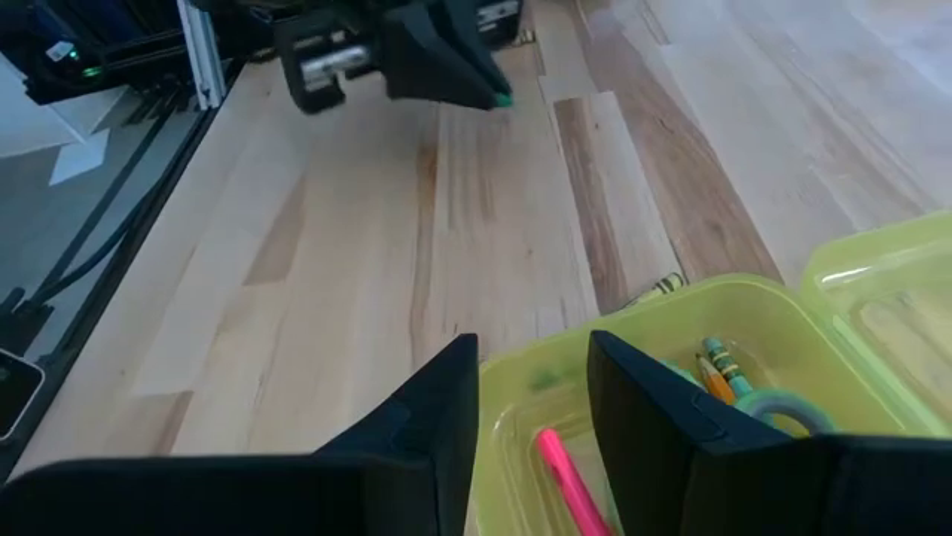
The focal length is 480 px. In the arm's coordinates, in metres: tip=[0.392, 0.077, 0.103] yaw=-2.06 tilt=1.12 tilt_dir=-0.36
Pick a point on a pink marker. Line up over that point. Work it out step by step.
Pink marker: pixel (573, 481)
Going straight down, the gripper lands at: (577, 491)
Error right in the image ≈ -0.001 m
Error up in the image ≈ 0.004 m
Image right, in the arm's axes = (cos(yaw), sin(yaw)) = (cos(-2.06), sin(-2.06)) = (-0.470, -0.883)
Image up, in the arm's axes = (-sin(yaw), cos(yaw)) = (0.883, -0.470)
Move = error right * image right + error up * image up = -0.001 * (-0.470, -0.883) + 0.004 * (0.883, -0.470) = (0.004, -0.001) m
New position = tip + move = (0.392, 0.077) + (0.004, -0.001) = (0.396, 0.076) m
Length of the move = sqrt(0.004^2 + (-0.001)^2) = 0.004 m
Lined up to begin with (within 0.02 m)? 0.004 < 0.02, so yes
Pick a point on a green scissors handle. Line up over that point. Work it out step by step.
Green scissors handle: pixel (768, 405)
Going straight down, the gripper lands at: (577, 491)
Error right in the image ≈ 0.073 m
Error up in the image ≈ 0.022 m
Image right, in the arm's axes = (cos(yaw), sin(yaw)) = (cos(-2.06), sin(-2.06)) = (-0.470, -0.883)
Image up, in the arm's axes = (-sin(yaw), cos(yaw)) = (0.883, -0.470)
Move = error right * image right + error up * image up = 0.073 * (-0.470, -0.883) + 0.022 * (0.883, -0.470) = (-0.015, -0.075) m
New position = tip + move = (0.392, 0.077) + (-0.015, -0.075) = (0.377, 0.002) m
Length of the move = sqrt((-0.015)^2 + (-0.075)^2) = 0.076 m
Lined up to begin with (within 0.02 m)? 0.076 >= 0.02, so no
